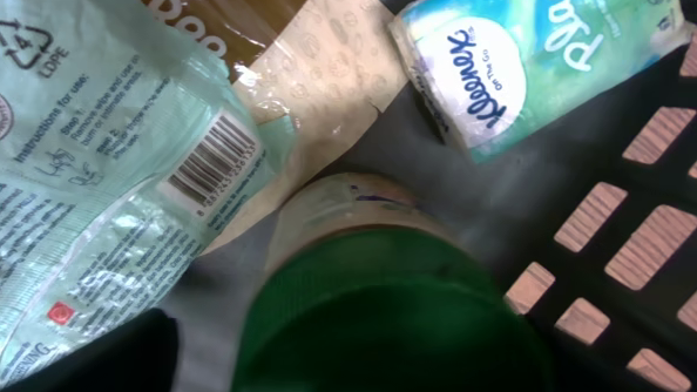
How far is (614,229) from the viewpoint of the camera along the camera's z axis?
0.124 meters

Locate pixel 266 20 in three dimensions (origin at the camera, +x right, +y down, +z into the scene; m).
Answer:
(-0.024, -0.052, 0.113)

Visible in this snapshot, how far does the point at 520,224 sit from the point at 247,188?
0.353 ft

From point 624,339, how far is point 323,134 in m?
0.109

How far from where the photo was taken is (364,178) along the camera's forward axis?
13.7cm

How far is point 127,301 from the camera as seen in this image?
0.348ft

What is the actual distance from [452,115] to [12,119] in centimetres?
11.0

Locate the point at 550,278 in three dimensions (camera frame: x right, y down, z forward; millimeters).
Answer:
(71, 29, 134)

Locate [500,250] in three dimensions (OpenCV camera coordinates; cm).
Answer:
(6.2, 2.2, 15.5)

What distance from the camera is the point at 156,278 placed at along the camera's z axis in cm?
10.7

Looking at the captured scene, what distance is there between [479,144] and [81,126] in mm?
107

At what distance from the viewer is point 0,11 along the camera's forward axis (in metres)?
0.073

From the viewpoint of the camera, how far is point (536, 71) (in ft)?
0.375

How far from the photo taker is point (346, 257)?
7.9 cm

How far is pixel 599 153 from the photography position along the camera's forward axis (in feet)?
0.466

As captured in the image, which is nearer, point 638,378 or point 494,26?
point 638,378

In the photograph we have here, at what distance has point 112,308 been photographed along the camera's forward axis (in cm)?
10.5

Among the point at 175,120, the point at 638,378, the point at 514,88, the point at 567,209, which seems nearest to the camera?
the point at 638,378

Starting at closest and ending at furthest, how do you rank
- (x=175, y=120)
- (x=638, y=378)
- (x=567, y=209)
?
(x=638, y=378), (x=175, y=120), (x=567, y=209)

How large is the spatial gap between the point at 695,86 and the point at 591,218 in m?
0.051

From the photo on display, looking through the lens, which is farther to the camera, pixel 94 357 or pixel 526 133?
pixel 526 133

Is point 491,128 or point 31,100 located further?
point 491,128

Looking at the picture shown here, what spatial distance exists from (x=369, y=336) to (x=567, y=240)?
0.100 meters
